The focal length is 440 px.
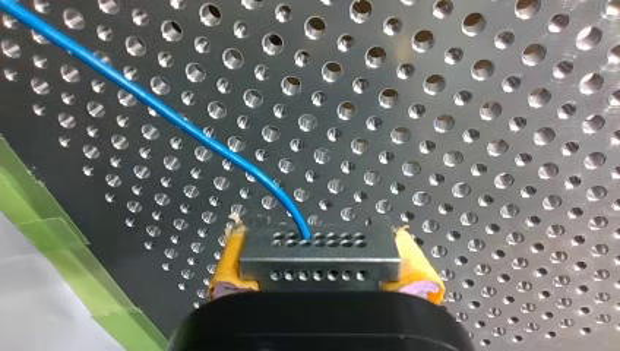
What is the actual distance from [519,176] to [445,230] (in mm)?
48

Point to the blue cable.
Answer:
(183,125)

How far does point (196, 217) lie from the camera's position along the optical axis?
260 millimetres

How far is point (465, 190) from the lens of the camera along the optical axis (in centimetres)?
22.7

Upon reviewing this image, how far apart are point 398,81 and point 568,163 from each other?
0.09m

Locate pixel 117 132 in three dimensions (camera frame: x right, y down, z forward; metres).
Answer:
(-0.101, -0.029, 0.230)

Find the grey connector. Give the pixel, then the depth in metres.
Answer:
(319, 253), 0.107 metres

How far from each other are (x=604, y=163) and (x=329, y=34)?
5.54 inches

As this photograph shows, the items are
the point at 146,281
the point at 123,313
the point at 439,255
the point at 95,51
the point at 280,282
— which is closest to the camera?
the point at 280,282

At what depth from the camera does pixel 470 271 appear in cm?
25.8

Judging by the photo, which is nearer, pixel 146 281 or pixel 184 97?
pixel 184 97

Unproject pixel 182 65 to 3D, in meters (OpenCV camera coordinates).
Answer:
(-0.059, -0.056, 0.202)

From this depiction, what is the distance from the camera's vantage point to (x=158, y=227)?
269 millimetres

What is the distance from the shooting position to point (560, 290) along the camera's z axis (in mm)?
258

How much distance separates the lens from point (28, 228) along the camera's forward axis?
0.29 metres

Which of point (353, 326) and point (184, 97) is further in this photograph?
point (184, 97)

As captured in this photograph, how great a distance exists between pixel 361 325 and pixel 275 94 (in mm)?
148

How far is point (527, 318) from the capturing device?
0.28 m

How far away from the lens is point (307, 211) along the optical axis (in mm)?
247
